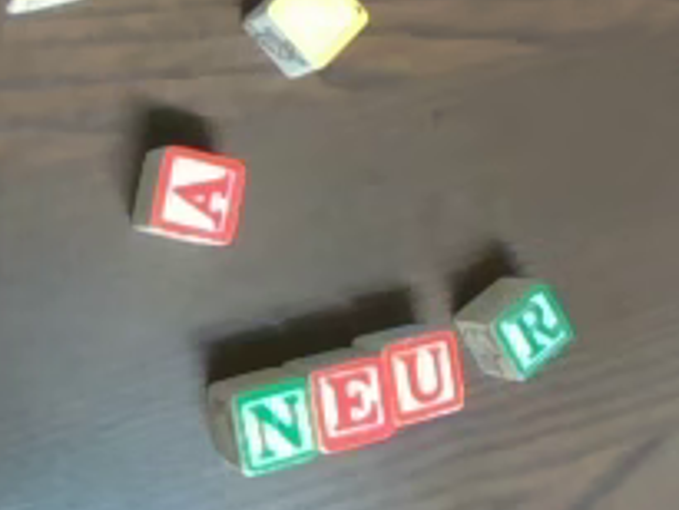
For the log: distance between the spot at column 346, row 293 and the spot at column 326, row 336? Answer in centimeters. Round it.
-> 2 cm
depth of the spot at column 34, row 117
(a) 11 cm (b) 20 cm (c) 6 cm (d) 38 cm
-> d
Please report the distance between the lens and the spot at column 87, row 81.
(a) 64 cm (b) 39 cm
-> b
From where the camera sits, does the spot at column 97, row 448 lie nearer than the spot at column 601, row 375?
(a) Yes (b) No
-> a
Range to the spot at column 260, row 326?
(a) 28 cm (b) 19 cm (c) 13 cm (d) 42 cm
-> d
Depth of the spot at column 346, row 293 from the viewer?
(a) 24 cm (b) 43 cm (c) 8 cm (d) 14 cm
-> b
